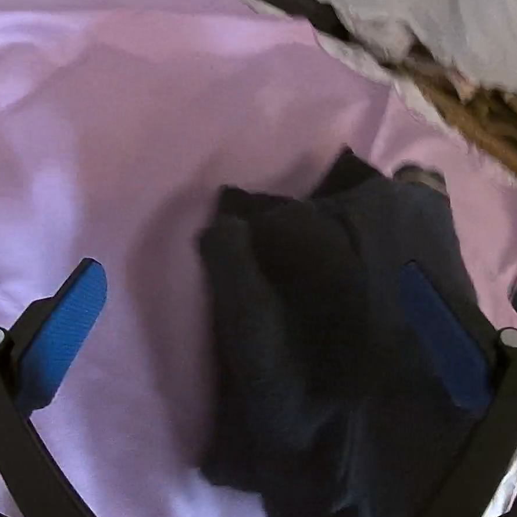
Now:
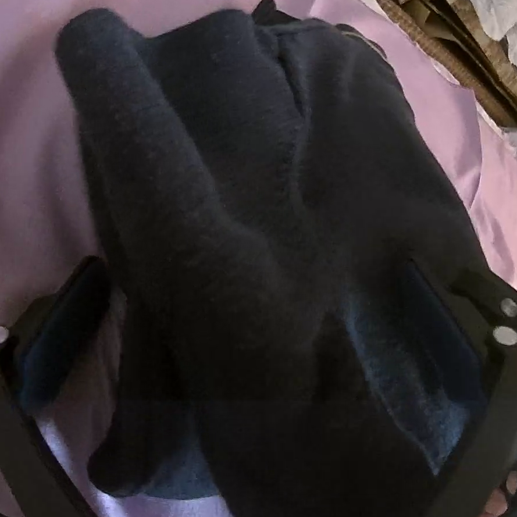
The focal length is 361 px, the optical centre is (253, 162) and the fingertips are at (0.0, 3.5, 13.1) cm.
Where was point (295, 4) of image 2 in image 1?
[363, 140]
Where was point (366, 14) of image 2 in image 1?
[426, 134]
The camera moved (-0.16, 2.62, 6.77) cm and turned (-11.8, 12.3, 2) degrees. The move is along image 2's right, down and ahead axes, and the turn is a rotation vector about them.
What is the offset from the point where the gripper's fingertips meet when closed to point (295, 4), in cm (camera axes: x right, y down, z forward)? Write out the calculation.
Match in image 1: (363, 140)
Lens distortion: too large to triangulate
Depth by eye ≈ 23.2 cm
Right of the camera ≈ 2.9 cm
Down from the camera ≈ -10.9 cm
From the fingertips = (right, down, depth) − fingertips = (2.9, -10.9, 23.2) − (0.0, 3.5, 13.1) = (2.9, -14.4, 10.1) cm
Between the fingers? no
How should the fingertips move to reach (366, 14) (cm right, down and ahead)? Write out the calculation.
Match in image 1: (426, 134)
Lens distortion: too large to triangulate
Depth by eye ≈ 30.0 cm
Right of the camera ≈ 10.4 cm
Down from the camera ≈ -13.6 cm
From the fingertips = (right, down, depth) − fingertips = (10.4, -13.6, 30.0) − (0.0, 3.5, 13.1) = (10.4, -17.1, 16.9) cm
Between the fingers? no
